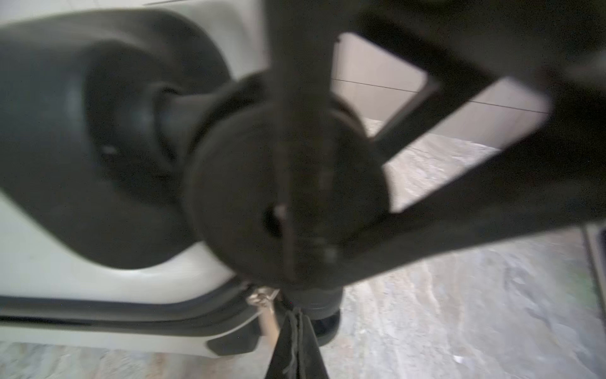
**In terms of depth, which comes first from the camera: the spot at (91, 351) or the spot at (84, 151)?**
The spot at (84, 151), I think.

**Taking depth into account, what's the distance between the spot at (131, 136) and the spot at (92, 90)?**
Looks like 1.2 cm.

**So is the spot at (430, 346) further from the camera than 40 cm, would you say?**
No

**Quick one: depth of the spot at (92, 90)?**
Around 5.2 cm.

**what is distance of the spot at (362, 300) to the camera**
Looks like 22.2 cm.

